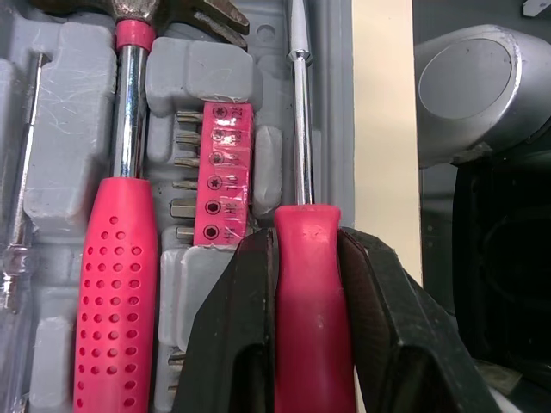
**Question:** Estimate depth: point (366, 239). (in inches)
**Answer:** 3.3 in.

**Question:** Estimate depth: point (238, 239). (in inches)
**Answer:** 4.2 in.

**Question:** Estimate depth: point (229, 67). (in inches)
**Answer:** 4.6 in.

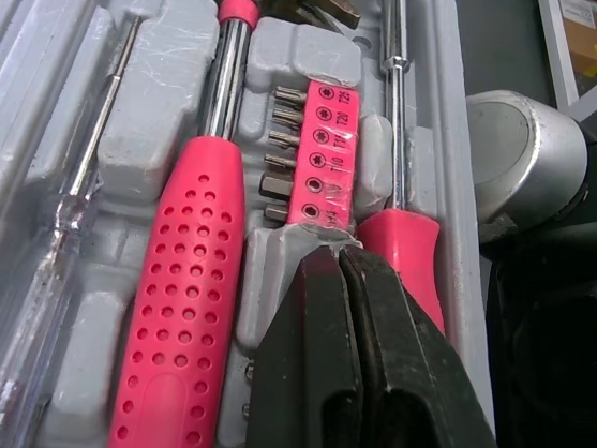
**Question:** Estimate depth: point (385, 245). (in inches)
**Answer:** 4.3 in.

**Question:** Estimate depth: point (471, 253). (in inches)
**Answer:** 4.5 in.

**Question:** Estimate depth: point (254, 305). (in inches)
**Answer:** 3.7 in.

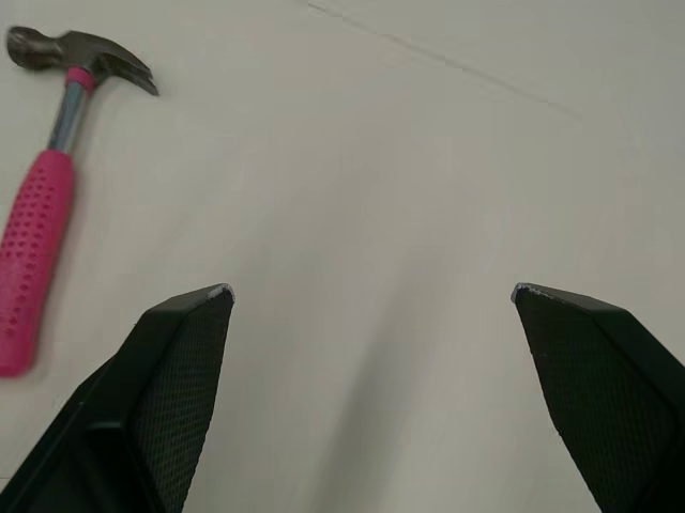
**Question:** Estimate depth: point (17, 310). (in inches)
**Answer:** 6.4 in.

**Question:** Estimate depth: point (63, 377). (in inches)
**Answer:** 6.5 in.

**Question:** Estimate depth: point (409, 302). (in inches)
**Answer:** 7.8 in.

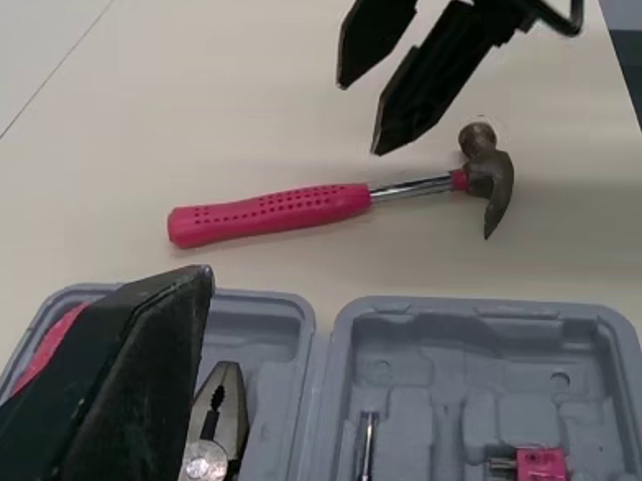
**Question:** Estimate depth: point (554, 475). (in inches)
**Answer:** 8.3 in.

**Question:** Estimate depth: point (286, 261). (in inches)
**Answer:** 12.6 in.

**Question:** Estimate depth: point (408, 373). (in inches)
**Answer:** 10.3 in.

